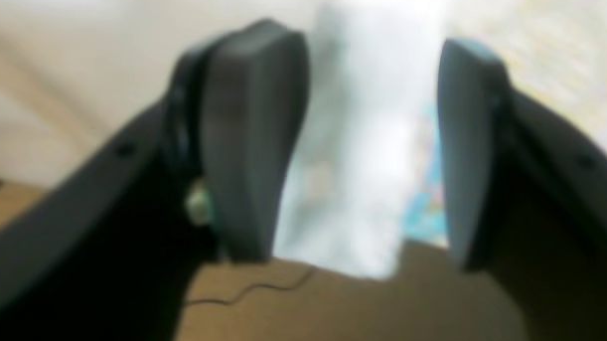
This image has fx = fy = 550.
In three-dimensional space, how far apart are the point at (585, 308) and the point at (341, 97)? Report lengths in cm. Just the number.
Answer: 14.5
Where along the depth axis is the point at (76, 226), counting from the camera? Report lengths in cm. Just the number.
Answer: 7.2
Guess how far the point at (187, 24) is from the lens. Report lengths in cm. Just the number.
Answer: 18.7
